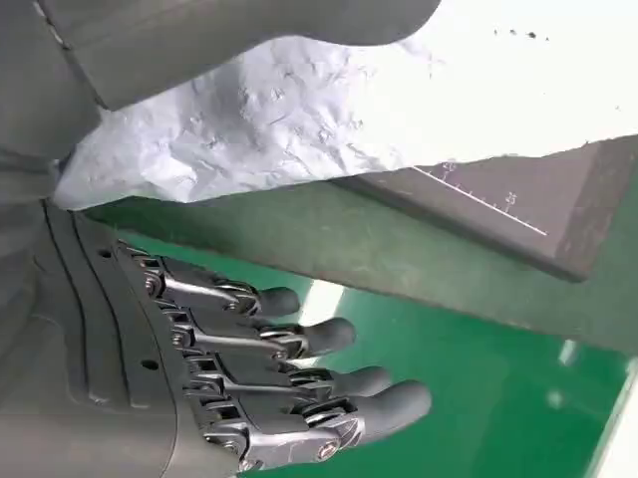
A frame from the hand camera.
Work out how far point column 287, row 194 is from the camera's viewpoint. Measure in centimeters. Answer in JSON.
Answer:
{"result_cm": 20.8}
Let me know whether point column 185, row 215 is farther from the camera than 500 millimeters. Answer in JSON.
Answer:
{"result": false}
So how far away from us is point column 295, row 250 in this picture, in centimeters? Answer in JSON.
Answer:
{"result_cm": 21.7}
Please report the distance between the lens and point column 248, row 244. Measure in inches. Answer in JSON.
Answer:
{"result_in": 8.1}
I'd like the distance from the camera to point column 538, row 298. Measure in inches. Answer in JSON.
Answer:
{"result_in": 11.9}
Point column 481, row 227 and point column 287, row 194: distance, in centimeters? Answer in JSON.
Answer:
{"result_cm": 10.0}
